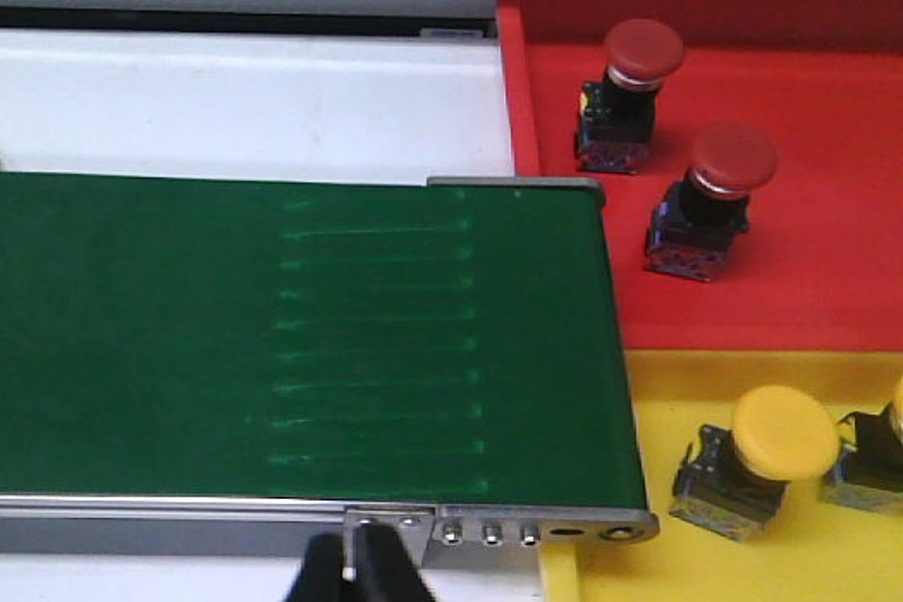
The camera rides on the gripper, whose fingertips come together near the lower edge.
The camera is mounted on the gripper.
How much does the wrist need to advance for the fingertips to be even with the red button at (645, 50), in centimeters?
32.6

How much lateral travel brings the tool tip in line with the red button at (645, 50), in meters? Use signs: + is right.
0.140

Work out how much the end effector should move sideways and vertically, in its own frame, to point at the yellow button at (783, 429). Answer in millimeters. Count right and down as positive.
154, 56

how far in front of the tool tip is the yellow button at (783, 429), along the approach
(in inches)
6.9

